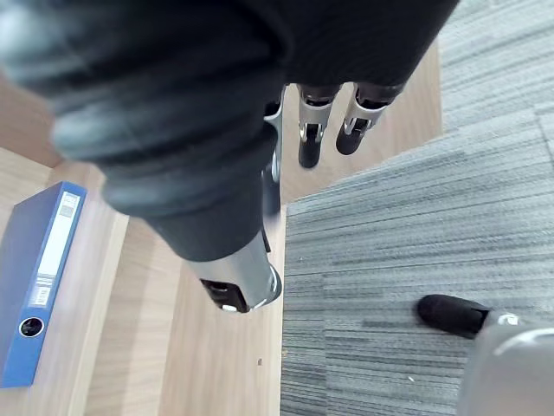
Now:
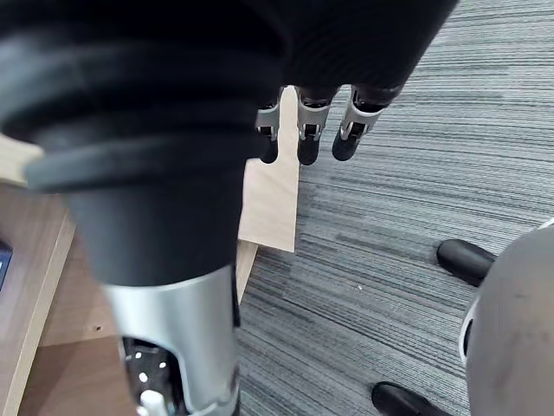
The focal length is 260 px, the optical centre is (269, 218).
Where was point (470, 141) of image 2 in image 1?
[454, 197]
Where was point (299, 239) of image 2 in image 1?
[323, 337]
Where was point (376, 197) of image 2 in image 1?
[386, 271]
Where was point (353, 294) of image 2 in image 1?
[406, 389]
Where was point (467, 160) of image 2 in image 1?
[459, 215]
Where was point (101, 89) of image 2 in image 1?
on the gripper
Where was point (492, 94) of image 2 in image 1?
[452, 154]
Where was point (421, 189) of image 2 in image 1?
[428, 252]
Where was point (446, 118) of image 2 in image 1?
[420, 183]
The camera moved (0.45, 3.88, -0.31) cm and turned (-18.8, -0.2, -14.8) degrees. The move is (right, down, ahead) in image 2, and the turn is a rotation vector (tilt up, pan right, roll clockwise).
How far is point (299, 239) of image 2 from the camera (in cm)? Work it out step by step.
Same point in image 1: (323, 337)
Lens distortion: small
Corrected for the turn = (323, 337) rotated by (18.8, 0.2, 14.8) degrees = (300, 254)
Parallax in y = 254 - 239 = 15 px
Pixels from centre = 254 - 218 = 36 px
Depth = (focal length · move down - pixels from centre · move ahead) / parallax = (260 · 3.88 - 36 · (-0.31)) / 15 = (1008.8 - (-11.16)) / 15 = 1019.96 / 15 = 68.0 cm
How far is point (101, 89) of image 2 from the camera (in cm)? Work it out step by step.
Same point in image 1: it moves with the camera, so can't triangulate
Depth by eye ≈ 4.3 cm
